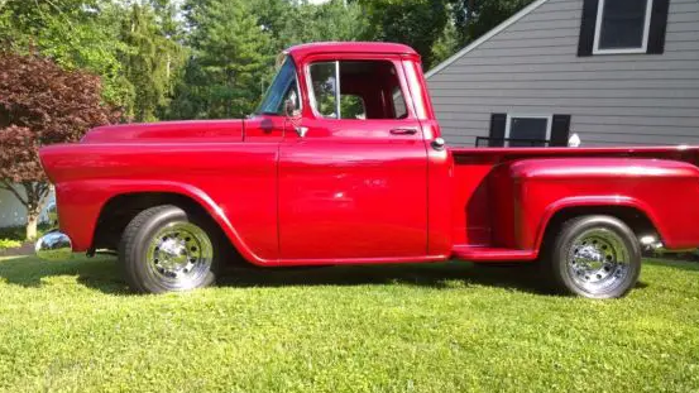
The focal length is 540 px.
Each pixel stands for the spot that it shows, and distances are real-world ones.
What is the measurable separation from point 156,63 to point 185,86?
7353 mm

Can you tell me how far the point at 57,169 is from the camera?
3979 mm

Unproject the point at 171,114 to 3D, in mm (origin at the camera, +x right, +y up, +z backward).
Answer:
(-13107, 6039, -39933)

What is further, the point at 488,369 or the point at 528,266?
the point at 528,266

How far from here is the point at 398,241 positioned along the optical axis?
14.3ft

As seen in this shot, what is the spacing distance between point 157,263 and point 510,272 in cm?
335

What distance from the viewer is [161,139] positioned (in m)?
4.39

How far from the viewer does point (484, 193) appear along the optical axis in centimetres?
471

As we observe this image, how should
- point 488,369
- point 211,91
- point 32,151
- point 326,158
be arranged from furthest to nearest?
1. point 211,91
2. point 32,151
3. point 326,158
4. point 488,369

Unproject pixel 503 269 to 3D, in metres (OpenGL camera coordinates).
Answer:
(1.58, -0.75, -5.58)

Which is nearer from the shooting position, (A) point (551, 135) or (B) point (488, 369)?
(B) point (488, 369)

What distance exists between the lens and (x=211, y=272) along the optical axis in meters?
4.33

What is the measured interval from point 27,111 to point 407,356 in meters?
10.9

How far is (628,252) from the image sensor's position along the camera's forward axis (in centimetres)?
447

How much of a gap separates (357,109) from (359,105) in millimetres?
45

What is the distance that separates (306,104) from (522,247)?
210cm

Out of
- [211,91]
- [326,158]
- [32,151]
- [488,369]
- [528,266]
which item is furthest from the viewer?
[211,91]

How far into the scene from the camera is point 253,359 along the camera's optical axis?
289 centimetres

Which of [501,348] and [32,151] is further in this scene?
[32,151]

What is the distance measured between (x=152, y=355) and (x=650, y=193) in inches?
155

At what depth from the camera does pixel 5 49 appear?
44.0 feet

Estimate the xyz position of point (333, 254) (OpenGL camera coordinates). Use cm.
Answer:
(-13, -46, -429)

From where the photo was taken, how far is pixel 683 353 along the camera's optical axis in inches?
126
